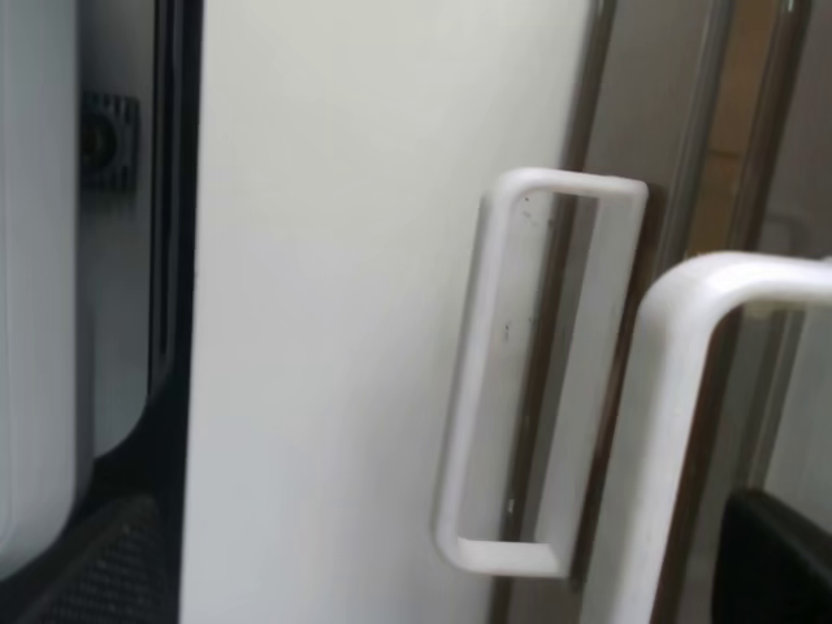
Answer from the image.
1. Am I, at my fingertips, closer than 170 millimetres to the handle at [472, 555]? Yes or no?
yes
